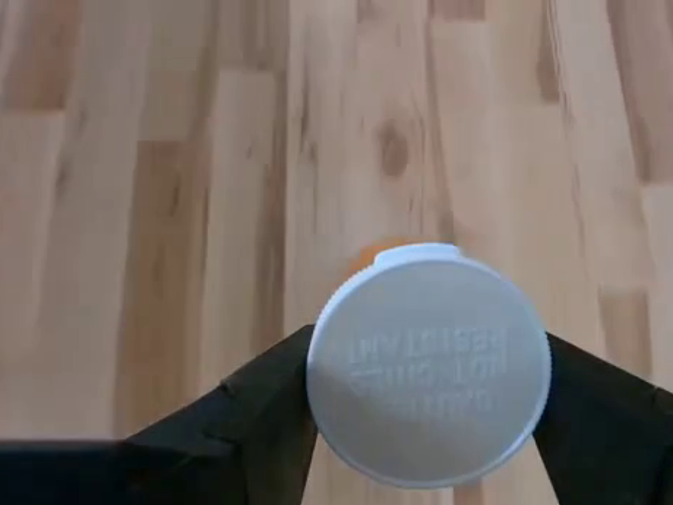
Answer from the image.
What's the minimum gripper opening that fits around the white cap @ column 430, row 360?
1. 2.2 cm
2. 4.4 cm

2

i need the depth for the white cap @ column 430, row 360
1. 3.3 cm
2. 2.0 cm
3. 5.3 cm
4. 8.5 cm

4

